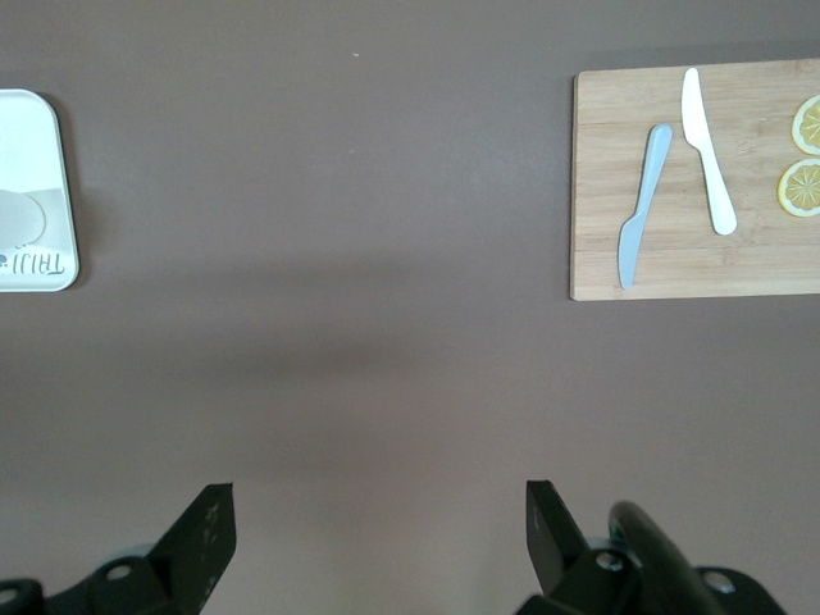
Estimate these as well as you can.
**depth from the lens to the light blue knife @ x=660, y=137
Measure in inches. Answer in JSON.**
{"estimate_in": 20.0}

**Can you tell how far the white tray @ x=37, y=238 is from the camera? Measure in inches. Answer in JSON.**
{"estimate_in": 22.3}

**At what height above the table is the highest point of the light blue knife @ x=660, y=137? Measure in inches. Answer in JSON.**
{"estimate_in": 0.7}

